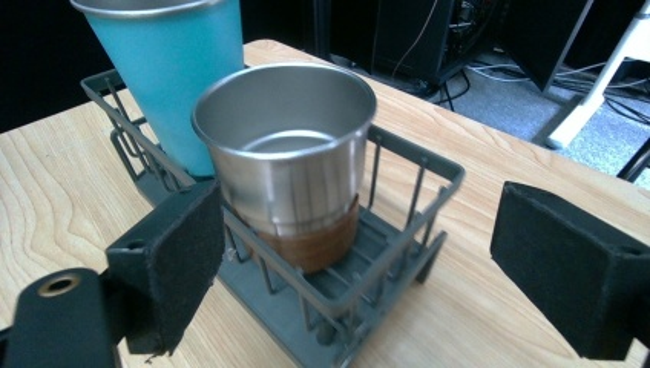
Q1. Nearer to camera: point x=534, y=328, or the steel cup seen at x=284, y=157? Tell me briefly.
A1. The steel cup seen at x=284, y=157 is the nearer one.

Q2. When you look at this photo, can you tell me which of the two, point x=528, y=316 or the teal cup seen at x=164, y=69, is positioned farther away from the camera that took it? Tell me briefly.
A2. I think point x=528, y=316.

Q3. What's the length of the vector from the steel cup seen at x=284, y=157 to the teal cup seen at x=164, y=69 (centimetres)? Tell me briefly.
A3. About 9.7 cm.

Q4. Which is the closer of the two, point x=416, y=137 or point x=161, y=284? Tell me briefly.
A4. Going with point x=161, y=284.

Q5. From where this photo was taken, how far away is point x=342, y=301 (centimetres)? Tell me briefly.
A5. Depth: 10.5 cm.

